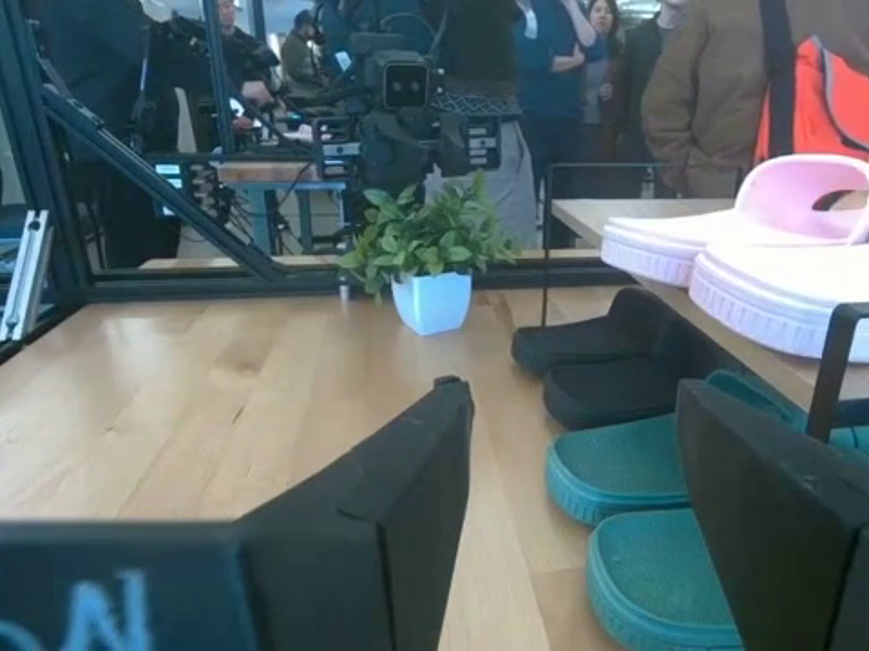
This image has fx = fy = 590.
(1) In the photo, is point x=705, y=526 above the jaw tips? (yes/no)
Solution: no
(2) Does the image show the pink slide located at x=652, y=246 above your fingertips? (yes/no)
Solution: yes
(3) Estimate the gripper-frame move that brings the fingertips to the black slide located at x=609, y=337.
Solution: 74mm to the right / 146mm down / 405mm forward
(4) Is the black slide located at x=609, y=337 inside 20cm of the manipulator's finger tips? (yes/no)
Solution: no
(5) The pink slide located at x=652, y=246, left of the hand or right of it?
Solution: right
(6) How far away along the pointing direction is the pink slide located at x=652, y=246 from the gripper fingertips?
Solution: about 201mm
